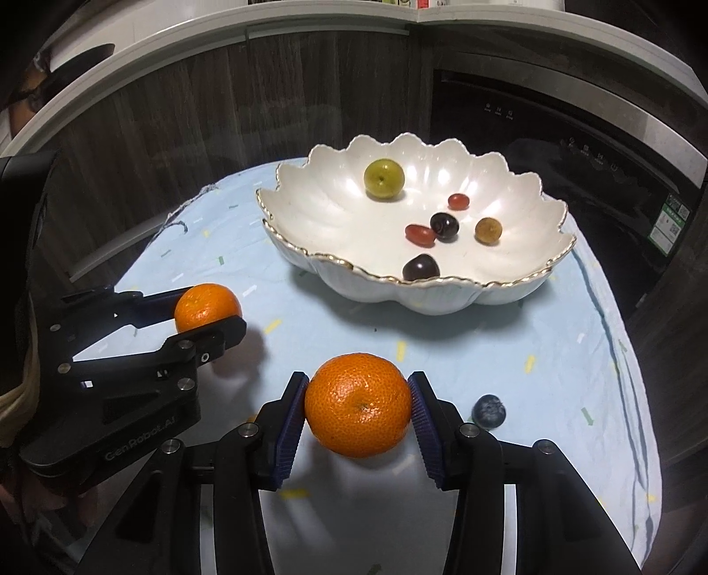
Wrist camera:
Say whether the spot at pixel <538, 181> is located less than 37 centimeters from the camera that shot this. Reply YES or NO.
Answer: YES.
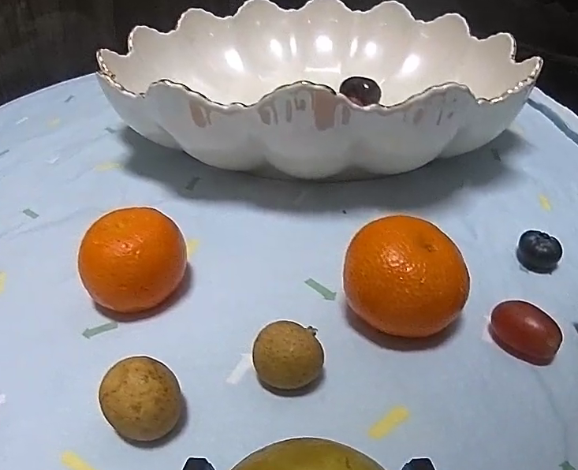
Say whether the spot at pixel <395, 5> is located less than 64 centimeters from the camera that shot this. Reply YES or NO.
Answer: YES.
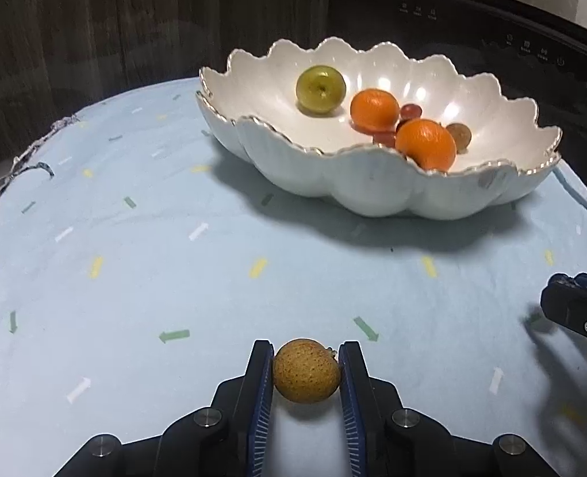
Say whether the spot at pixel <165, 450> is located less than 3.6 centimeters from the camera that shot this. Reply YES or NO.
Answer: NO.
